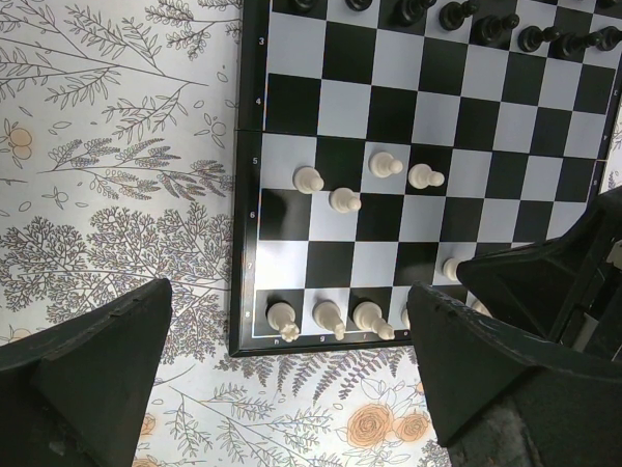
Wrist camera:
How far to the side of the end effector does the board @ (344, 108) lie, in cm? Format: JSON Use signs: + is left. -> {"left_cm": -3.3}
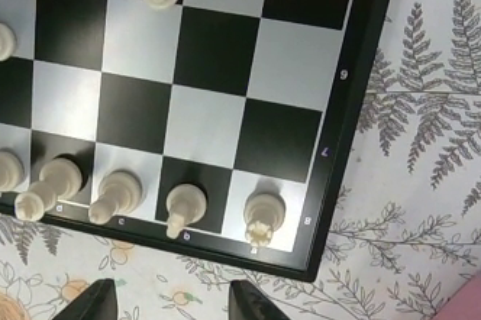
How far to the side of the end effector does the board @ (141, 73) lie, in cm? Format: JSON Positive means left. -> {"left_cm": 1.2}
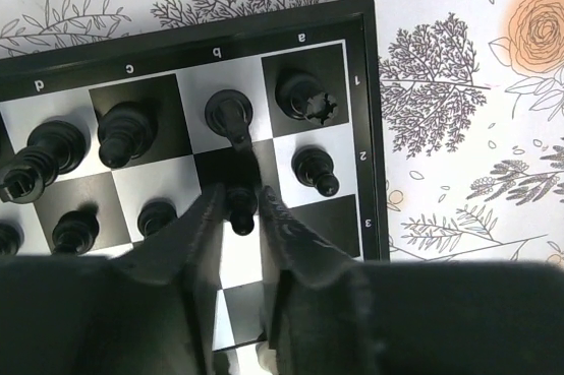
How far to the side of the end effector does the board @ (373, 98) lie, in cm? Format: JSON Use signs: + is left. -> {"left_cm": -5.3}
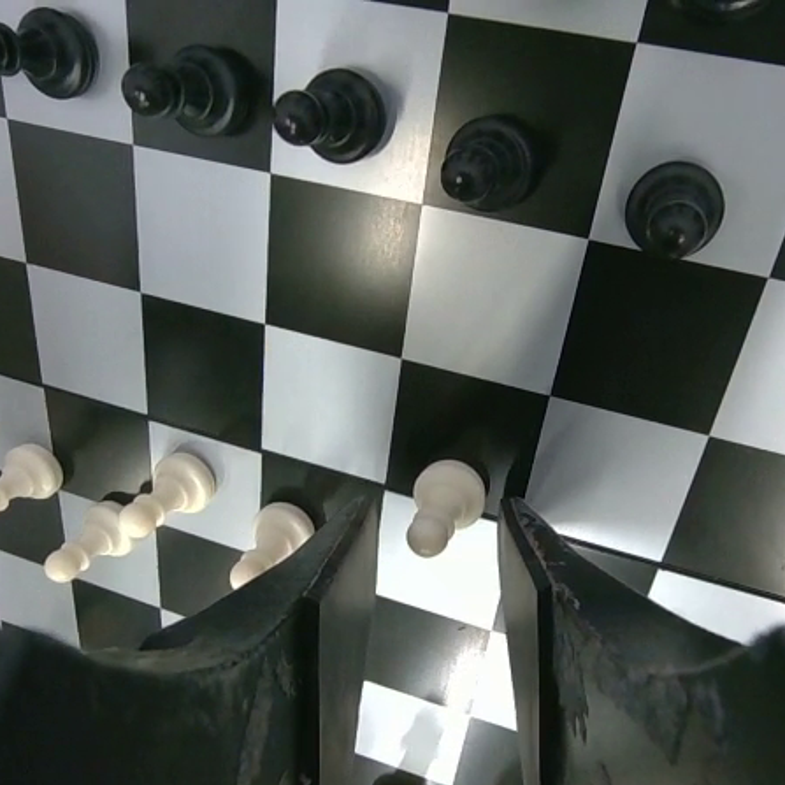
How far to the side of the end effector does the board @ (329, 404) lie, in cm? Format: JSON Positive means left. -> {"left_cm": 2.3}
